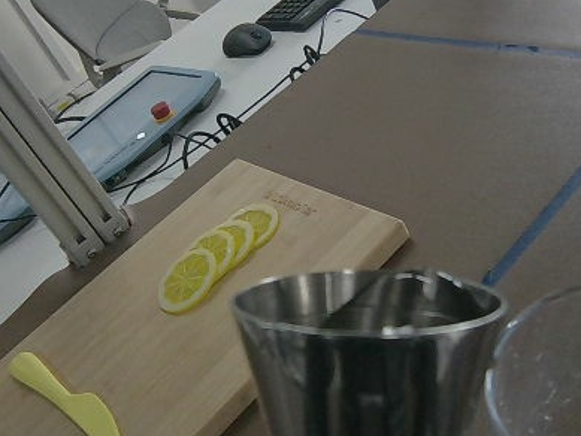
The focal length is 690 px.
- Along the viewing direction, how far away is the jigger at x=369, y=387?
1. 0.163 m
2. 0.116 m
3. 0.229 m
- 1.
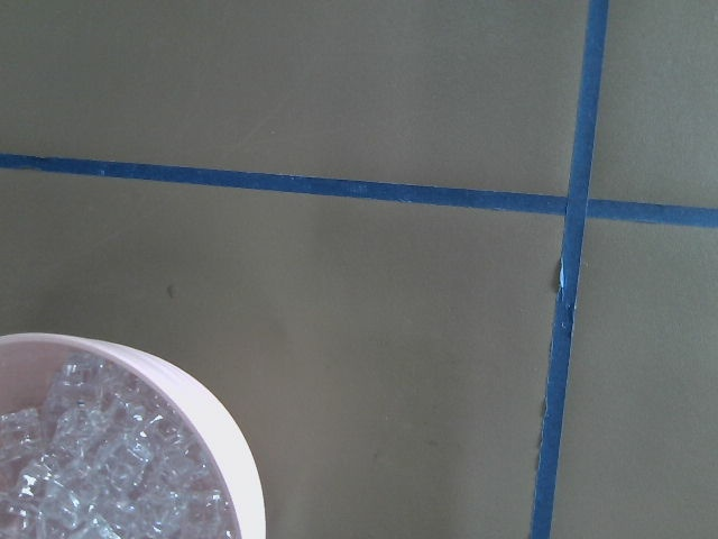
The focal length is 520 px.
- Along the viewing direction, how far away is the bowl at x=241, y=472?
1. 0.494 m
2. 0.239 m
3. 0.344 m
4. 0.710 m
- 2.
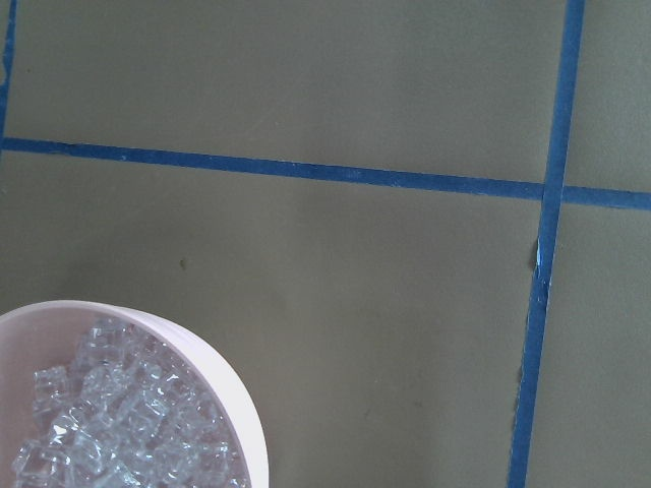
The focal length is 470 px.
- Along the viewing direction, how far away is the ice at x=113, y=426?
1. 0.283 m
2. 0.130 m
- 1.
